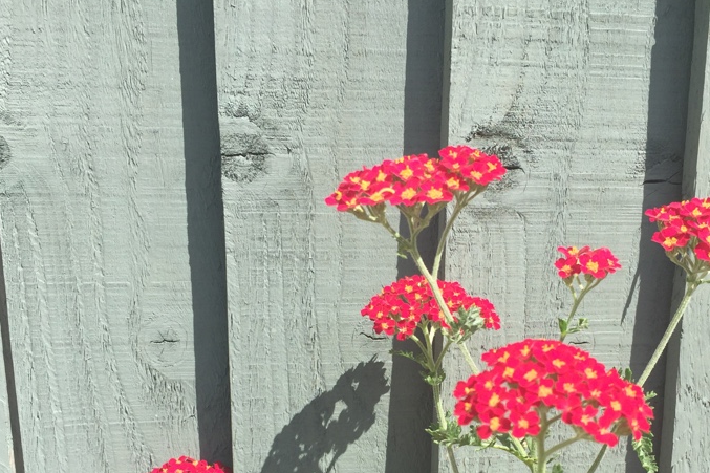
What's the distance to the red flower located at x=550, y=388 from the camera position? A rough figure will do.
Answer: 33cm
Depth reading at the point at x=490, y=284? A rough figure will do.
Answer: 45cm
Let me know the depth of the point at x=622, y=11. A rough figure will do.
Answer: 44cm
